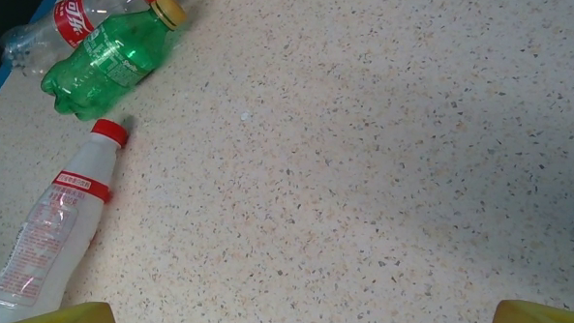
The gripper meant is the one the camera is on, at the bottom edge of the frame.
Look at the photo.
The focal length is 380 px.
Measure the sideways offset of the green bottle at column 106, row 66 from the jaws. In inches, please. Roughly is fine. Tell me briefly.
My estimate is 7 inches left.
Do you know how far the fingertips are from the small red-labelled bottle at column 77, row 14 in inches? Roughly is fine. Tell me briefly.
About 17 inches straight-line.
So how far away from us is the green bottle at column 106, row 66 in this picture in inches? Roughly is fine. Tell me briefly.
14 inches, roughly.
